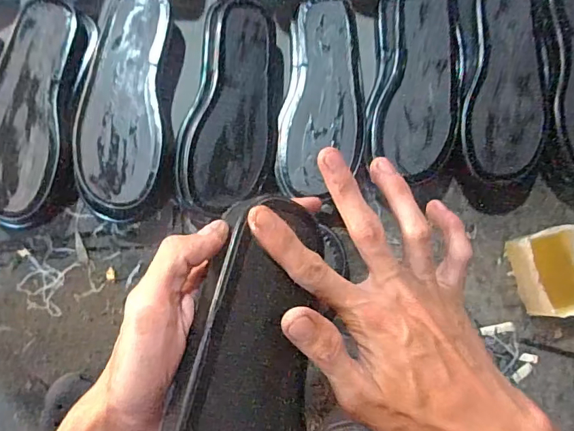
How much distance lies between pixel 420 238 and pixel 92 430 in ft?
0.701

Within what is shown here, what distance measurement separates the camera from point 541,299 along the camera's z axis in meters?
0.526

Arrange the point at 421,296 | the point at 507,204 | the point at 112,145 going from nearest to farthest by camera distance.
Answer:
1. the point at 421,296
2. the point at 112,145
3. the point at 507,204

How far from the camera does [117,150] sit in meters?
0.508

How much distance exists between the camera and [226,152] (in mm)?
528

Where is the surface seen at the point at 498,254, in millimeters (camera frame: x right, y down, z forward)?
(259, 49, 575)

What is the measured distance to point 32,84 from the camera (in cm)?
51.7

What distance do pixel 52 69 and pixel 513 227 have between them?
57.5cm

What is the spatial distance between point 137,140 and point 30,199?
0.131 m

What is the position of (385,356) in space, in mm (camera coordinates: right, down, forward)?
(57, 82, 268)

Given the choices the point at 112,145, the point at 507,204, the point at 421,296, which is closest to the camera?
the point at 421,296

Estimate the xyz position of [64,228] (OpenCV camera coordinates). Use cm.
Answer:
(-26.4, 1.6, 54.5)

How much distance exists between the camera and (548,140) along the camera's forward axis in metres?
0.549

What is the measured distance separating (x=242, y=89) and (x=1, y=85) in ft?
0.880

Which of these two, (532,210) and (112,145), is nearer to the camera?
(112,145)

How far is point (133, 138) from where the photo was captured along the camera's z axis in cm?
51.1

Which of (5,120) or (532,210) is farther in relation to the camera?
(532,210)

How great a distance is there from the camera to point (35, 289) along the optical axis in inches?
21.48

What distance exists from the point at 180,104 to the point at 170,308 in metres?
0.367

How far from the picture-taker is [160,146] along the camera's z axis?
511 millimetres

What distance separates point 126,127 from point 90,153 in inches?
1.87

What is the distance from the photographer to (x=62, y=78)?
52.4 cm

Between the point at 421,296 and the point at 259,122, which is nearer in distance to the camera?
the point at 421,296
